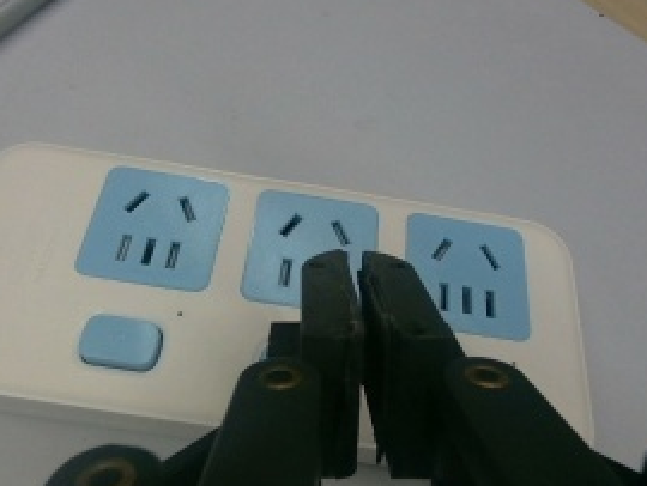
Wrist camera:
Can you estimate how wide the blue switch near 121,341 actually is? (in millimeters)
Around 12 millimeters
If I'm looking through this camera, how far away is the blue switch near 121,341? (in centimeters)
Around 12.2 centimeters
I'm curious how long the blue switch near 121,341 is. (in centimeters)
Around 1.9 centimeters
